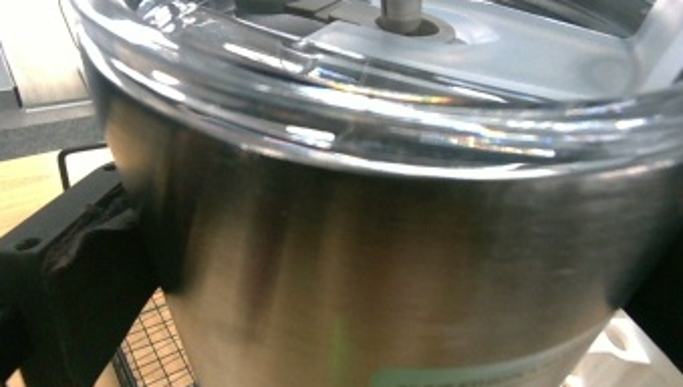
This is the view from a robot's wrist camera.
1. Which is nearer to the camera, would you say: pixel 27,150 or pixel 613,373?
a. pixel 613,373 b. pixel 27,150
a
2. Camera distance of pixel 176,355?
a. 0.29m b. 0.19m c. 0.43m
a
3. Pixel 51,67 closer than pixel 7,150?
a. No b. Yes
a
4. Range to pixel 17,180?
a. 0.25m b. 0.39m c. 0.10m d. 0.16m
b
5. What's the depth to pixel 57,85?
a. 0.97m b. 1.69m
b
